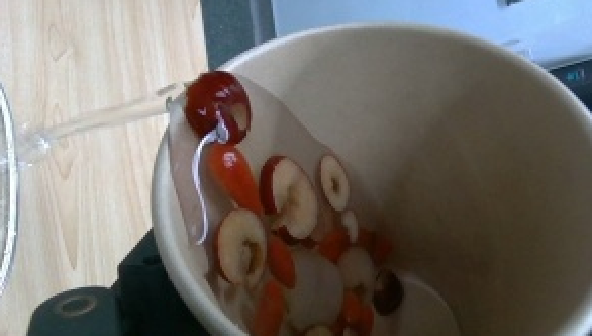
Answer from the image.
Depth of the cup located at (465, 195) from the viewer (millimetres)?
111 millimetres.
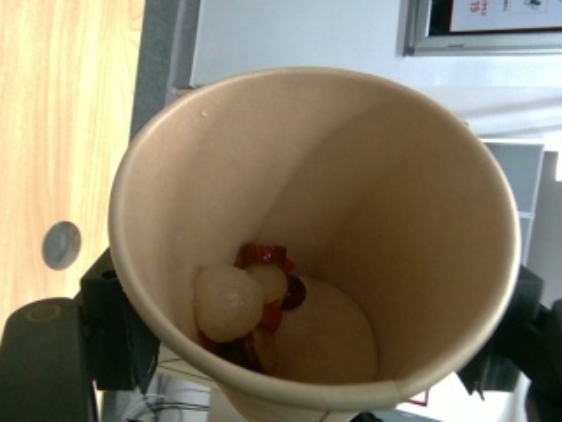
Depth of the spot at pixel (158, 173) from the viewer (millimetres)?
84 millimetres.
